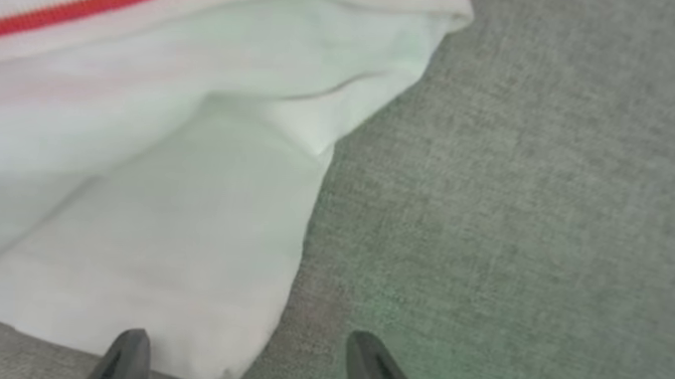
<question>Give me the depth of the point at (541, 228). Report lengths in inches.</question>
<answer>About 5.1 inches</answer>
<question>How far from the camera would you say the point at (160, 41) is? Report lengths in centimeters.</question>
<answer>About 8.5 centimeters</answer>
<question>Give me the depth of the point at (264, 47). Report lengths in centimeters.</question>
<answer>About 9.2 centimeters</answer>
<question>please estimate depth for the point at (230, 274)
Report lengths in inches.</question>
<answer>About 4.0 inches</answer>
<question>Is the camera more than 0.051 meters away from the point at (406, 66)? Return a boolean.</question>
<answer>True</answer>
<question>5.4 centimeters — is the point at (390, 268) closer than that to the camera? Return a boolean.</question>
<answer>False</answer>
